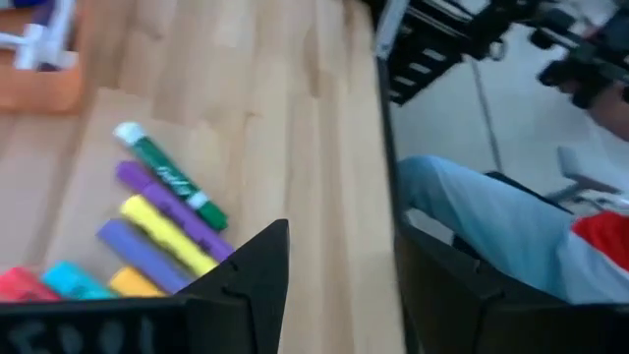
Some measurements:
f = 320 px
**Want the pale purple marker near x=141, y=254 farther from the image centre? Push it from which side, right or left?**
Right.

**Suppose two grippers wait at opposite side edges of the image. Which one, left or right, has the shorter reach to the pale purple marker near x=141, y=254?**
Left.

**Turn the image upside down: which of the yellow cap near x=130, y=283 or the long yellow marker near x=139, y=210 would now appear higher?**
The yellow cap.

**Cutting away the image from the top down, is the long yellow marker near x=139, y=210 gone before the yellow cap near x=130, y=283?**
Yes.

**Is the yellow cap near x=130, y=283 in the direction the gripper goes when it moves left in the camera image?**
Yes.

